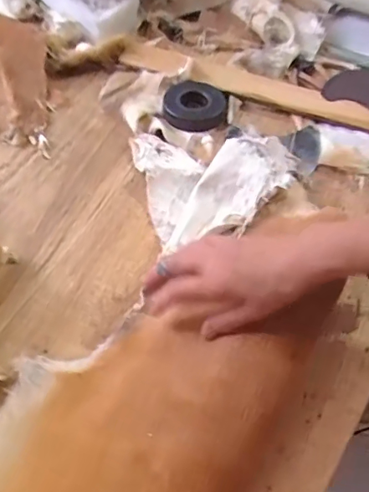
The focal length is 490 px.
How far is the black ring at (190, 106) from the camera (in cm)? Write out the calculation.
Endpoints: (161, 106), (228, 106)
Actual size ≈ 9.5 cm
Size in pixels = 228 - 161 = 67 px
Depth = focal length × actual size / size in pixels = 490 × 9.5 / 67 = 69.5 cm
